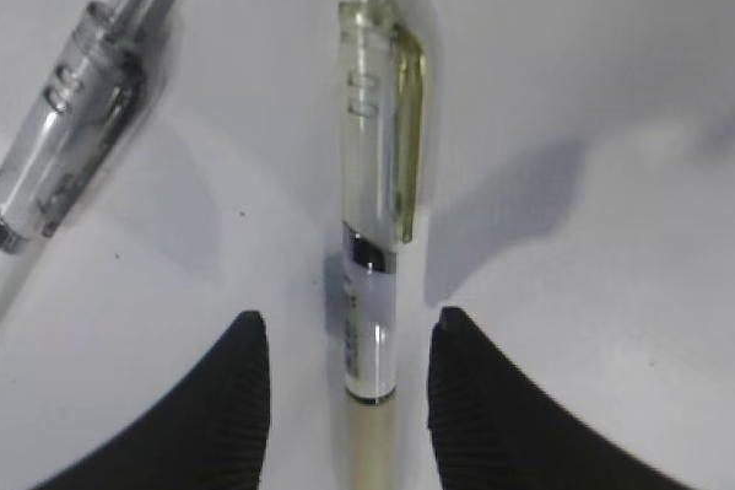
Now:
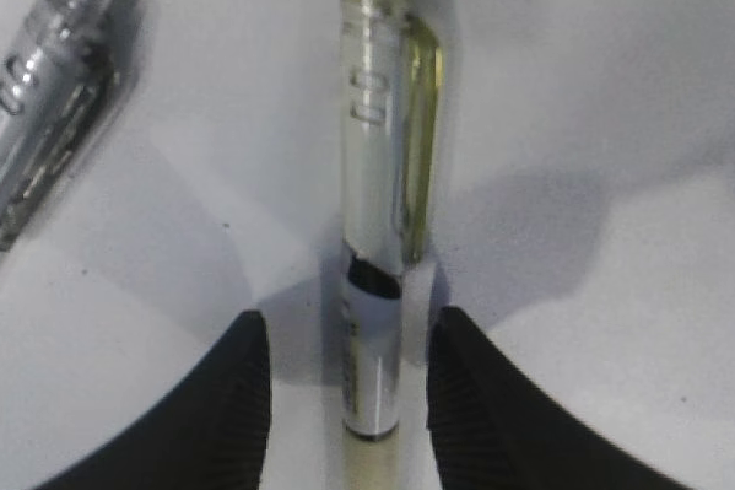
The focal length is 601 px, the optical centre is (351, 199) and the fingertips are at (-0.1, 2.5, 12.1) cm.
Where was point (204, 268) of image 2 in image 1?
[225, 250]
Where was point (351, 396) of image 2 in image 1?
[353, 362]
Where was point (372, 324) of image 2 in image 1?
[370, 297]
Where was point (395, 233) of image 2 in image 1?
[389, 216]
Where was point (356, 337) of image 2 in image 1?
[356, 308]
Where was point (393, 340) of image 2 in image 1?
[389, 310]
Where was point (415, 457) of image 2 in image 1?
[412, 424]
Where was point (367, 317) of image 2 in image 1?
[366, 290]
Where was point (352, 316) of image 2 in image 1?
[352, 290]
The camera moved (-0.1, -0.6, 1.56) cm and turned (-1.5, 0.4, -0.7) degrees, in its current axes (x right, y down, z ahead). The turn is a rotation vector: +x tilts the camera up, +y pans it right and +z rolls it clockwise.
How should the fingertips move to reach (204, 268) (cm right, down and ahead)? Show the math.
In image 1: (225, 250)
Lens distortion: small
With the camera's turn undone = (225, 250) rotated by (1.5, -0.4, 0.7) degrees = (220, 233)
Disparity in y = 233 - 268 = -35 px
Pixels from centre = 233 - 199 = 34 px
Depth = (focal length × move down - pixels from centre × move ahead) / disparity = (601 × (-0.6) - 34 × 1.56) / (-35) = (-360.6 - 53.04) / (-35) = -413.64 / (-35) = 11.8 cm
Right of the camera = (x - centre x) × depth / focal length = (204 - 351) × 11.8 / 601 = -2.9 cm
Down from the camera = (y - centre y) × depth / focal length = (268 - 199) × 11.8 / 601 = 1.4 cm
From the fingertips = (right, down, depth) - fingertips = (-2.9, 1.4, 11.8) - (-0.1, 2.5, 12.1) = (-2.8, -1.1, -0.3) cm
Is that point where the fingertips would close? maybe
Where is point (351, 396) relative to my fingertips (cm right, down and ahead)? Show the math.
In image 1: (353, 362)
Lens distortion: small
With the camera's turn undone = (353, 362) rotated by (1.5, -0.4, 0.7) degrees = (347, 345)
Disparity in y = 345 - 396 = -51 px
Pixels from centre = 345 - 199 = 146 px
Depth = (focal length × move down - pixels from centre × move ahead) / disparity = (601 × (-0.6) - 146 × 1.56) / (-51) = (-360.6 - 227.76) / (-51) = -588.36 / (-51) = 11.5 cm
Right of the camera = (x - centre x) × depth / focal length = (351 - 351) × 11.5 / 601 = 0.0 cm
Down from the camera = (y - centre y) × depth / focal length = (396 - 199) × 11.5 / 601 = 3.8 cm
From the fingertips = (right, down, depth) - fingertips = (0.0, 3.8, 11.5) - (-0.1, 2.5, 12.1) = (0.1, 1.3, -0.6) cm
Is that point where the fingertips would close? yes
